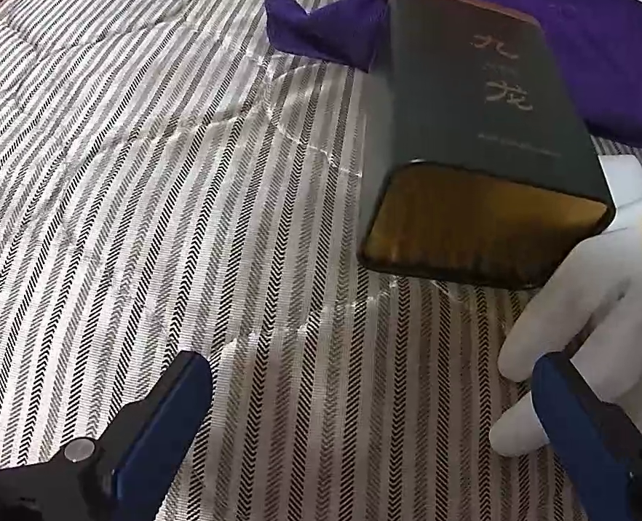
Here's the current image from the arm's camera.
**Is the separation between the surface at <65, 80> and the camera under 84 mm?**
No.

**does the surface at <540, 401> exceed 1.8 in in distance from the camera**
Yes.

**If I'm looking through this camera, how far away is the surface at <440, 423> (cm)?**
About 14.4 cm.

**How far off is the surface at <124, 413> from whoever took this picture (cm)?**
About 8.8 cm.

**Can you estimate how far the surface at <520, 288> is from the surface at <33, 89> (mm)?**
About 272 mm.

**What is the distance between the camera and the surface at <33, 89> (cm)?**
About 20.2 cm.

